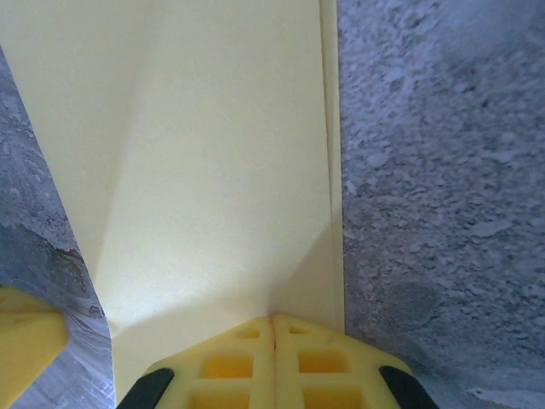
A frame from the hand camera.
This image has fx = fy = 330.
(1) Is it the case that point <254, 365> is closer to the camera than point <113, 194>? Return a boolean.
Solution: True
(2) Tell me if point <333, 393> is beyond 3 centimetres from the camera. Return a boolean.
Solution: True
(3) Length of the straight line joining point <95, 385> and point <113, 194>? Don't use digits.
Solution: Thirteen centimetres
